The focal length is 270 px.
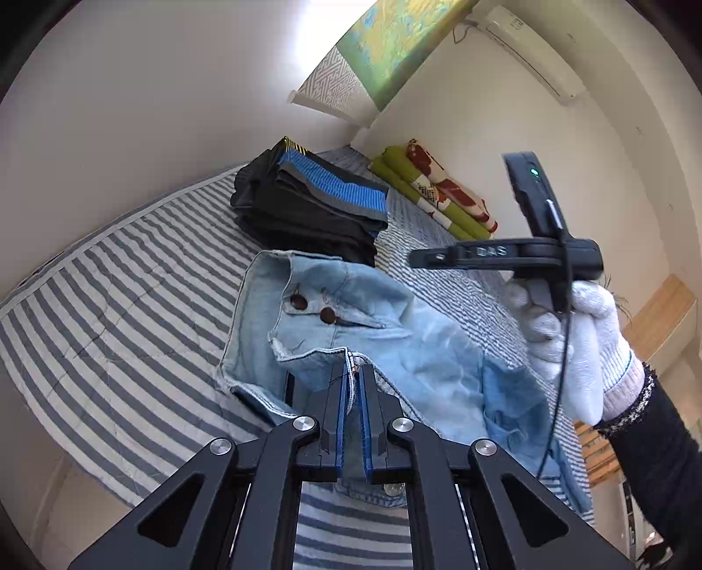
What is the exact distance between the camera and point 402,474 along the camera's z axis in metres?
0.06

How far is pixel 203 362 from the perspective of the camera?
0.24 meters

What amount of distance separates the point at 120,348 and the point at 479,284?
1279mm

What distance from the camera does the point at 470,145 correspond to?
1.90 metres

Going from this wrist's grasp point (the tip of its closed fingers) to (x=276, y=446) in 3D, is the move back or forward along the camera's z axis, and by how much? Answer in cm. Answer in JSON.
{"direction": "back", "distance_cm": 6.5}

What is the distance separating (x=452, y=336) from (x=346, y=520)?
312mm

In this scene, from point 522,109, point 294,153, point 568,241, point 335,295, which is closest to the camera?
point 568,241

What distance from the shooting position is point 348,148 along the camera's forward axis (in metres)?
2.03

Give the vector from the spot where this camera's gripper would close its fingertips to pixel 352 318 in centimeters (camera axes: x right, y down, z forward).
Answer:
(0.3, -0.9, 21.3)

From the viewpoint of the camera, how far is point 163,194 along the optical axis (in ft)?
1.21

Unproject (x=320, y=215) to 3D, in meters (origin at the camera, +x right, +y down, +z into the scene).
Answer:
(-0.045, -0.127, 0.406)

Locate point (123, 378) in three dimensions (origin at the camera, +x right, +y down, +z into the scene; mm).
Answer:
(-204, 72, 172)

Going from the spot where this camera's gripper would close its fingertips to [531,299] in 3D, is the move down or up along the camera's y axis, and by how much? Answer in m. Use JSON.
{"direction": "up", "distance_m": 0.033}

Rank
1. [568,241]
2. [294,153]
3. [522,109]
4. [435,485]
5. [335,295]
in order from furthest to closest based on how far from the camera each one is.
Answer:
[522,109]
[294,153]
[335,295]
[568,241]
[435,485]

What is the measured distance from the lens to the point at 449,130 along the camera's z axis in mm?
1879

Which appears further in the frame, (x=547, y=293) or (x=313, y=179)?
(x=313, y=179)

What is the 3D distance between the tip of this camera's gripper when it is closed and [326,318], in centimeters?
19.5

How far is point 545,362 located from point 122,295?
436mm

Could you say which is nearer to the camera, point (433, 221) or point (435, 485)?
point (435, 485)

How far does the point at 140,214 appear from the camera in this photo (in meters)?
0.30

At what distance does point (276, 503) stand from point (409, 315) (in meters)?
0.38

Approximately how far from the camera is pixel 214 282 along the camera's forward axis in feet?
1.04

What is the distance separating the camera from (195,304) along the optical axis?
27.8cm

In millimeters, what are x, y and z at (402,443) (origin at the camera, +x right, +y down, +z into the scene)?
(16, 43, 71)

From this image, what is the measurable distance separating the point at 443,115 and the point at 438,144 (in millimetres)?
288

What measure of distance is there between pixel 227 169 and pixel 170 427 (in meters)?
0.58

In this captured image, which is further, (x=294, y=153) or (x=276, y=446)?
(x=294, y=153)
